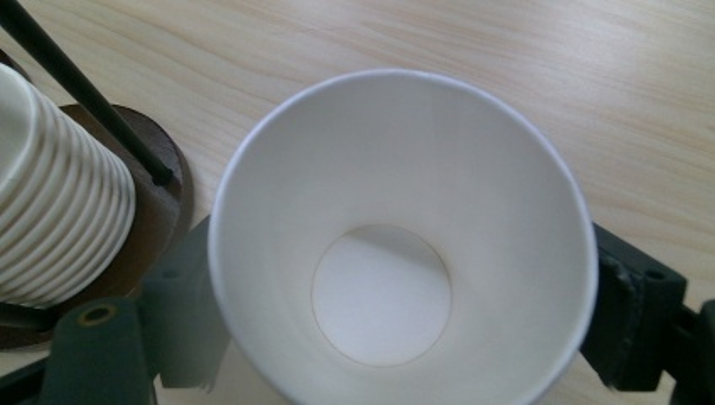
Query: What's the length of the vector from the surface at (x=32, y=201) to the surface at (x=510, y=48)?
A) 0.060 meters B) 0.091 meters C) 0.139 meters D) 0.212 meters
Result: D
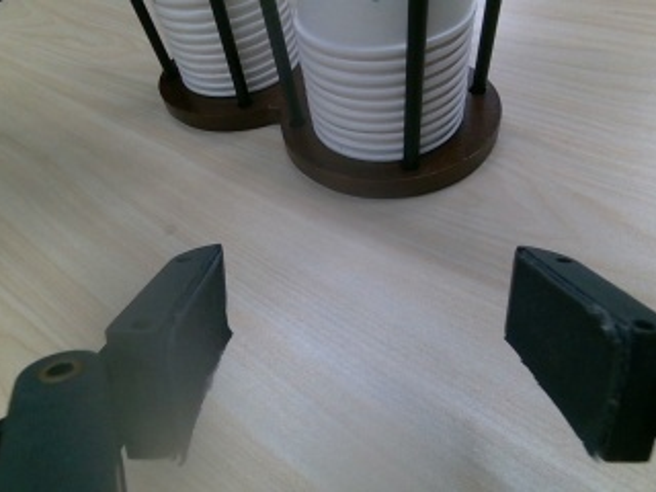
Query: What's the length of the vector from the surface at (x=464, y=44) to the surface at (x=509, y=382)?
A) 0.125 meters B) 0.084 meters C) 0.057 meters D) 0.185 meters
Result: A
